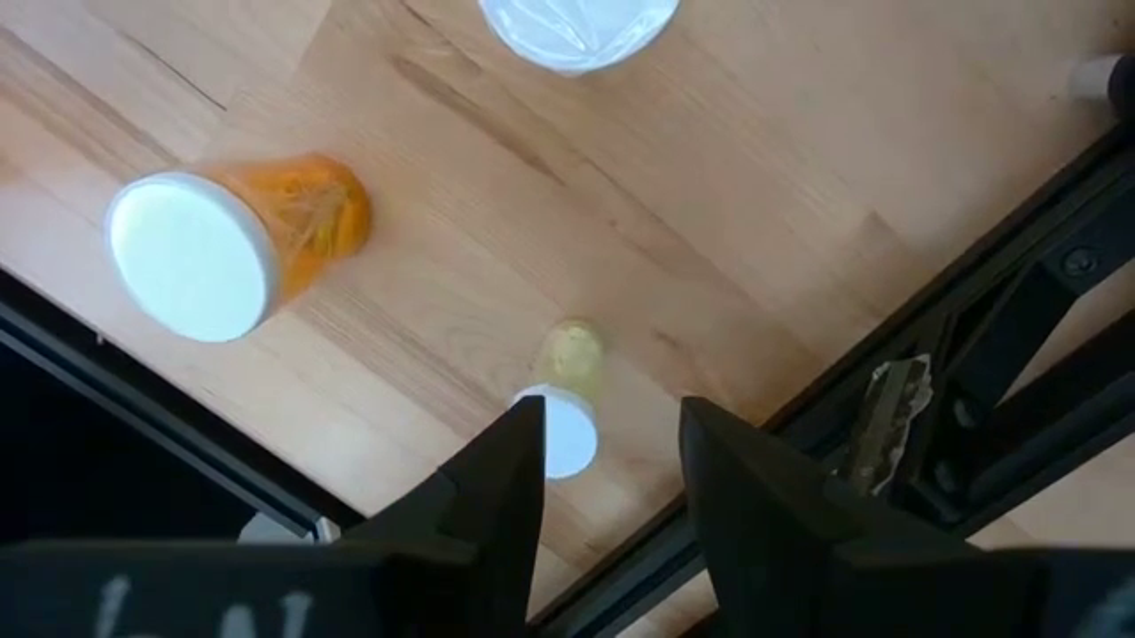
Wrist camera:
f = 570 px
### Determine the physical width of the wider orange bottle. Measure in mm. Digits only.
42

### Need the wider orange bottle's length. Measure in mm. Digits only.
74

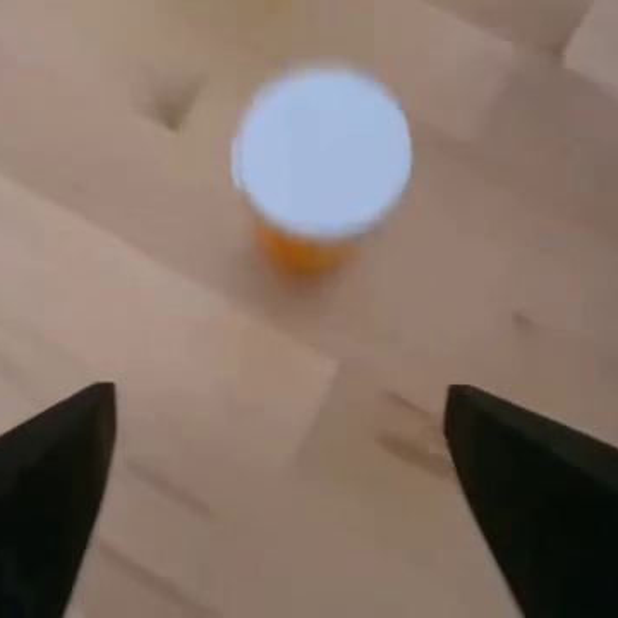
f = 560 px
### Determine the physical width of the white cap. Measure in mm. Digits only.
44

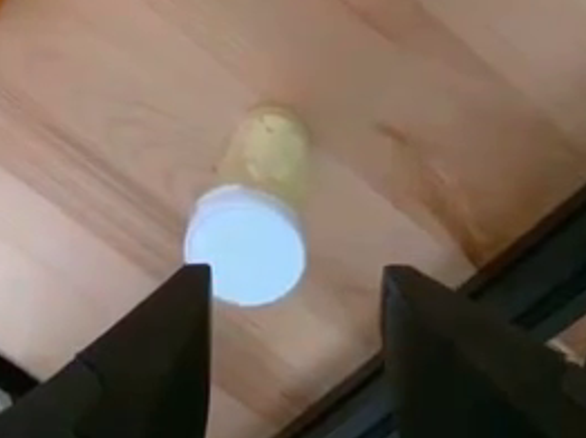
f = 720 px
### Determine the physical width of the small bottle at <247, 233>. Measure in mm. Digits only.
21

